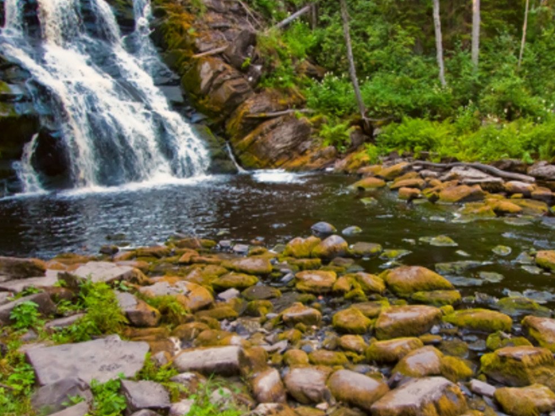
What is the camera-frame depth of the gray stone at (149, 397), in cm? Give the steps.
Edge pixels: (122, 393), (170, 393)
True size across the view ≈ 31.7 cm
Size in pixels = 170 - 122 = 48 px
Focal length ≈ 480 px
Distance from the camera = focal length * true size / size in pixels = 480 * 31.7 / 48 = 317.0 cm
